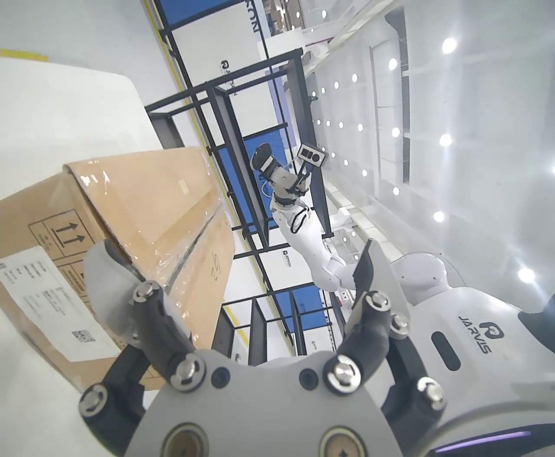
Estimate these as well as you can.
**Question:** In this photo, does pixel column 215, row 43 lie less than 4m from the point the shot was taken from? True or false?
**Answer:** True.

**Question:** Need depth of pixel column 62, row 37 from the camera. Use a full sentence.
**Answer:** The z-distance from the camera to pixel column 62, row 37 is 0.96m.

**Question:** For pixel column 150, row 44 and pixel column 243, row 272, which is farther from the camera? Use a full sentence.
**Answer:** Comparing pixel column 243, row 272 and pixel column 150, row 44, the more distant object is pixel column 243, row 272.

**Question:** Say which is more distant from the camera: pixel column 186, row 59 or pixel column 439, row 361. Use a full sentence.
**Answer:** Of pixel column 186, row 59 and pixel column 439, row 361, the camera is farther from pixel column 186, row 59.

